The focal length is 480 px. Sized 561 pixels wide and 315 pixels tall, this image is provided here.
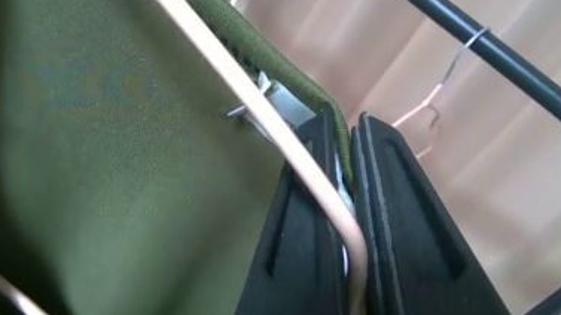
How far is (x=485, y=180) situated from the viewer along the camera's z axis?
2.441 ft

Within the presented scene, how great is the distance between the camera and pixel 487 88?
2.252 ft

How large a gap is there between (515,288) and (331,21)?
54.8 centimetres

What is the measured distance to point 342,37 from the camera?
2.413ft

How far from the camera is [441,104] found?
0.726 metres

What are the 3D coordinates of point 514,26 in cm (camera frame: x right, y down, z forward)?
(32.2, -18.1, 63.8)

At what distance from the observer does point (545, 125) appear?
2.215 feet

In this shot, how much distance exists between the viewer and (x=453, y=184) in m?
0.769

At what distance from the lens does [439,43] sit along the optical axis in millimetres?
683

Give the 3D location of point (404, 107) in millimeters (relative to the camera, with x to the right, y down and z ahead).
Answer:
(196, -78, 748)

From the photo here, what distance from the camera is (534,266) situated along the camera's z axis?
0.772 m

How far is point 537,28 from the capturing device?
626 mm

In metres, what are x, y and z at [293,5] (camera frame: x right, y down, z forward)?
(0.023, -0.236, 0.743)
